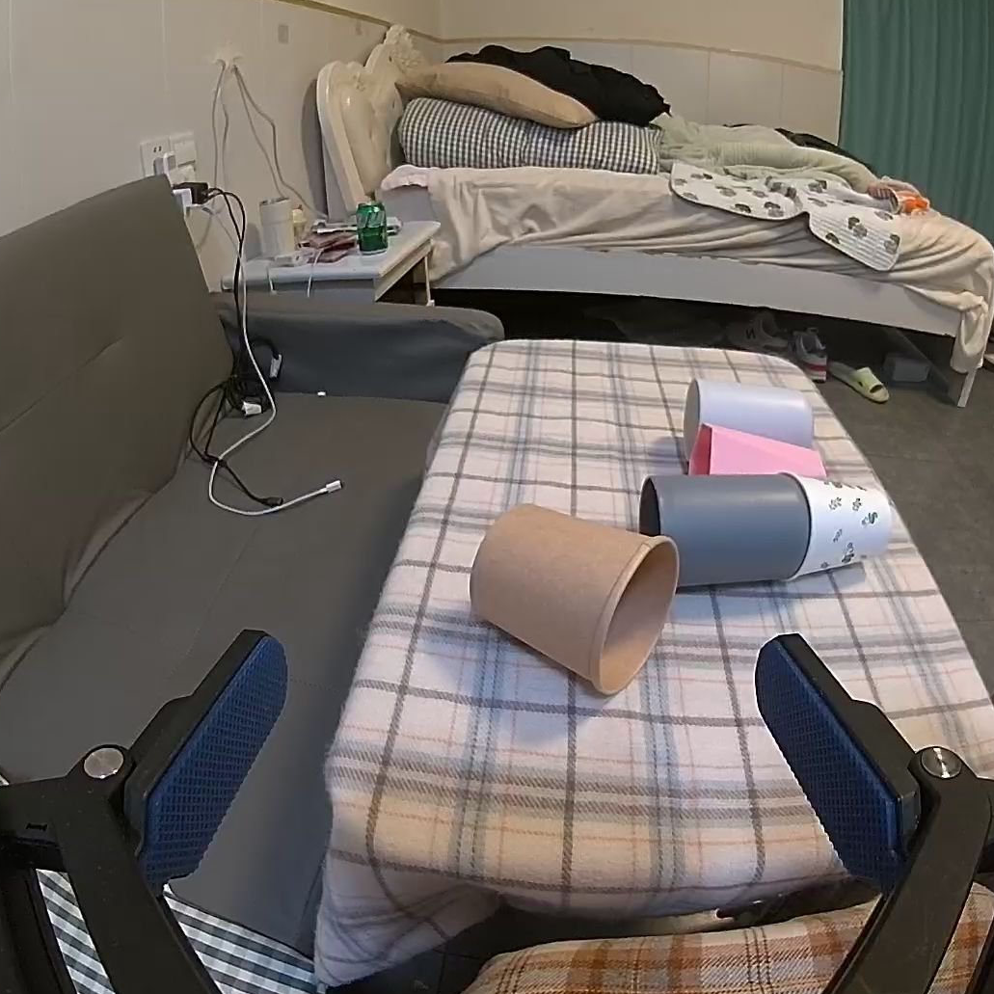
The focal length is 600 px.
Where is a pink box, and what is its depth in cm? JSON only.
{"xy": [720, 448], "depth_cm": 40.3}
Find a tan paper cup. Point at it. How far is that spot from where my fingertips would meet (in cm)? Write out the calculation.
Where the fingertips would meet: at (516, 626), depth ≈ 13.1 cm
Tan paper cup: at (586, 592), depth ≈ 27.7 cm
Ahead = object depth − fingertip depth = 27.7 − 13.1 = 14.6 cm
Right of the fingertips ≈ 3.3 cm
Down from the fingertips ≈ 2.2 cm
Distance = √(ahead² + right² + down²) = √(14.6² + 3.3² + 2.2²) = 15.1 cm
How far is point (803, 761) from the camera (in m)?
0.085
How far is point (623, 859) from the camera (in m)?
0.228
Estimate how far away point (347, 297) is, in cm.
116.8
